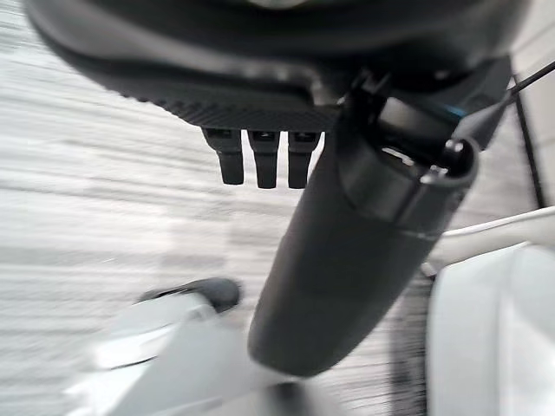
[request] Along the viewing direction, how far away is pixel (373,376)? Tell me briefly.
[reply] The estimated depth of pixel (373,376) from the camera is 648 mm.
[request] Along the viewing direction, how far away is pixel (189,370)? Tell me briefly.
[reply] The estimated depth of pixel (189,370) from the camera is 121 mm.
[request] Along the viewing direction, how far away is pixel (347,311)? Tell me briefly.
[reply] The estimated depth of pixel (347,311) from the camera is 77 mm.
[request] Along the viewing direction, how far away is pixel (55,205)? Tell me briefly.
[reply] The estimated depth of pixel (55,205) from the camera is 518 mm.
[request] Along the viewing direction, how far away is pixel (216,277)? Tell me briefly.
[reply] The estimated depth of pixel (216,277) from the camera is 578 mm.
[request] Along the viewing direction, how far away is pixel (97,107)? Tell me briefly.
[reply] The estimated depth of pixel (97,107) from the camera is 582 mm.
